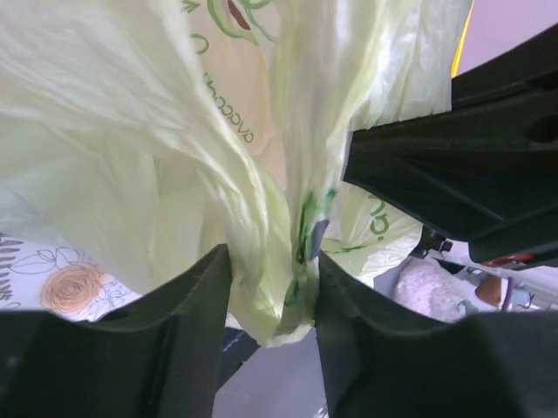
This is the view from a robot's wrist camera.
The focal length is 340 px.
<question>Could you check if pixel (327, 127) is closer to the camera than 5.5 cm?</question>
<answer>no</answer>
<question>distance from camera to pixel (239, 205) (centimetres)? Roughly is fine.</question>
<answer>I'd say 13 cm.</answer>
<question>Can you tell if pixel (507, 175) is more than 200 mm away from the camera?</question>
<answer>no</answer>
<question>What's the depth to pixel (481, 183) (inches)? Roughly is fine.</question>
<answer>It's roughly 5 in from the lens.</answer>
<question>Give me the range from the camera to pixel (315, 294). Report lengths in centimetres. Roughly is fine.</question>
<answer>12 cm from the camera.</answer>
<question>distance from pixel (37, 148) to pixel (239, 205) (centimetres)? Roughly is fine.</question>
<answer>Approximately 14 cm.</answer>
